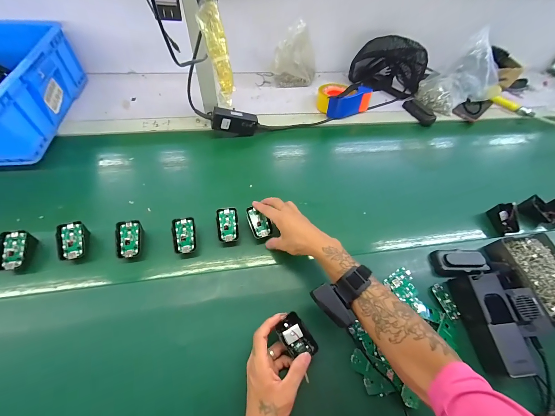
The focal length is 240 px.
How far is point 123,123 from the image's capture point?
25.54 inches

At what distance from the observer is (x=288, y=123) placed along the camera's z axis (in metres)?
0.71

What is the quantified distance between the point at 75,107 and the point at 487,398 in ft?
3.40

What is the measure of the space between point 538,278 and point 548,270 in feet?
0.09

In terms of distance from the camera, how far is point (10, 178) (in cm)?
54.1

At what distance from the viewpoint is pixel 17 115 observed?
0.51 meters

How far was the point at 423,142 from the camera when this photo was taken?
84.0cm

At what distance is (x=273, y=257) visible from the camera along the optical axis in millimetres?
486

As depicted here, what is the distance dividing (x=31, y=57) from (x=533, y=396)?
120.5 cm

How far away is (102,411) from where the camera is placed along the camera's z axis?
1.133ft

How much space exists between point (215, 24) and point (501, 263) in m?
0.65

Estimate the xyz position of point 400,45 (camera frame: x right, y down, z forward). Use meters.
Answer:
(0.390, -0.514, 0.766)

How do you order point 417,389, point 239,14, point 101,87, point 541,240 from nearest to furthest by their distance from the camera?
point 417,389 < point 541,240 < point 101,87 < point 239,14

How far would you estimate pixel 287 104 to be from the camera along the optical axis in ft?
2.50

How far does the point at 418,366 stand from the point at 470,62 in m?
0.82

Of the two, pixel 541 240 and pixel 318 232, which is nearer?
pixel 318 232

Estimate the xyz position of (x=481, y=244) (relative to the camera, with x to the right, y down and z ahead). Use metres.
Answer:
(0.456, 0.081, 0.540)

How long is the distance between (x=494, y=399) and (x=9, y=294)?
0.70 metres

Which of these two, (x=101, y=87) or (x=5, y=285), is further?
(x=101, y=87)

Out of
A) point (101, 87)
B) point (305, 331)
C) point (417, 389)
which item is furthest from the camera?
point (101, 87)

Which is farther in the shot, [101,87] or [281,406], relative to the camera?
[101,87]

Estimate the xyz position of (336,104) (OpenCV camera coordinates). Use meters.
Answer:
(0.171, -0.298, 0.699)

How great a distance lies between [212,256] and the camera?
48.1 cm
